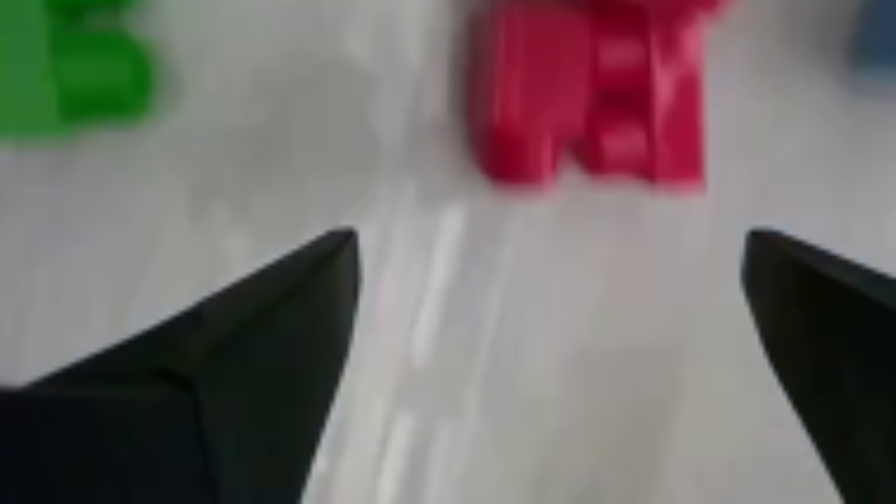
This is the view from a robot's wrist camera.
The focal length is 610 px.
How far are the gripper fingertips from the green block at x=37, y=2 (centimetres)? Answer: 14.1
